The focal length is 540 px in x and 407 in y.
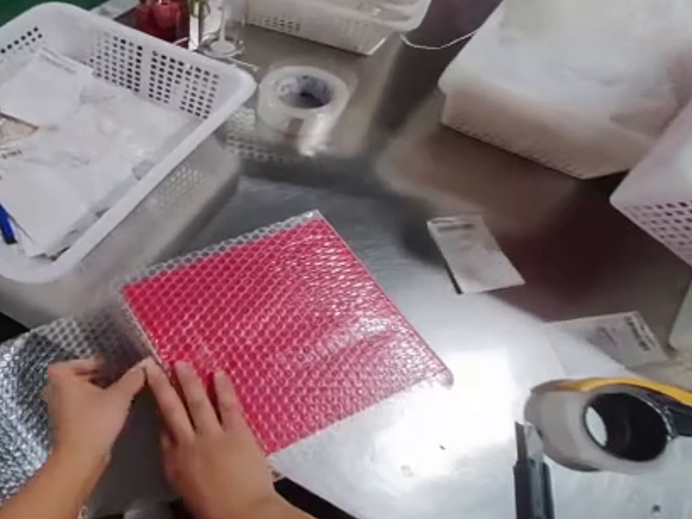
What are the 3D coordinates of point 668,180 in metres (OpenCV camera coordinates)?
(0.267, -0.092, 0.495)

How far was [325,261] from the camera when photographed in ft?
1.778

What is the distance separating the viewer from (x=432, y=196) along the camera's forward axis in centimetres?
88.8

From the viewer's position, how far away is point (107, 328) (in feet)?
1.808

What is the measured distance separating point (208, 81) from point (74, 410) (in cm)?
49.7

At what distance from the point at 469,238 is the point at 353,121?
0.459 m

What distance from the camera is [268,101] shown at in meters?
0.705

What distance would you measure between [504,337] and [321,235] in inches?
10.72

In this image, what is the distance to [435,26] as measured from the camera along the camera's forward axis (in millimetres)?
883

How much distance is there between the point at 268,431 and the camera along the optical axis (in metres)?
0.466

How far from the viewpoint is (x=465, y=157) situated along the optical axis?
80.6 cm

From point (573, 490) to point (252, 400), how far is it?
353mm

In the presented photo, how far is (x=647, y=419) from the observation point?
2.132ft

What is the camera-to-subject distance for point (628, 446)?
0.646 m

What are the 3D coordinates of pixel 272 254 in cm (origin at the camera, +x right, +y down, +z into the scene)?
(-7.5, -0.7, 53.3)

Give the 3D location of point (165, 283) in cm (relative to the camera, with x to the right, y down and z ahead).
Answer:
(-17.2, 3.0, 49.8)
